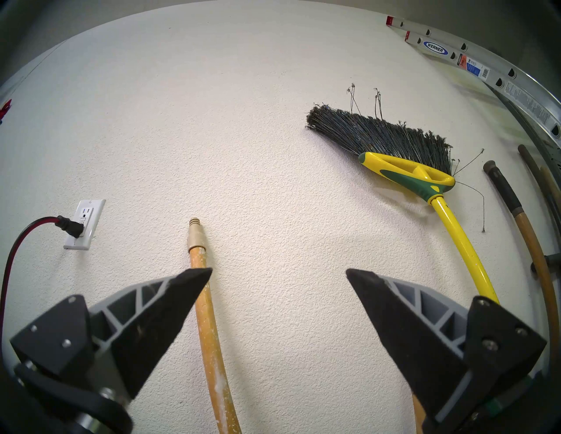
<question>Pixel (114,132) is how far from the camera?</question>
<answer>approximately 20.3 inches</answer>
<question>Pixel (329,273) is how far from the camera?</question>
<answer>approximately 14.4 inches</answer>
<question>Pixel (212,108) is how far from the camera?</question>
<answer>approximately 22.7 inches</answer>
<question>Pixel (166,220) is how far from the camera?</question>
<answer>approximately 15.6 inches</answer>
<question>Pixel (171,194) is how far from the camera?</question>
<answer>approximately 16.8 inches</answer>
<question>Pixel (473,107) is how far from the camera?</question>
<answer>approximately 28.3 inches</answer>
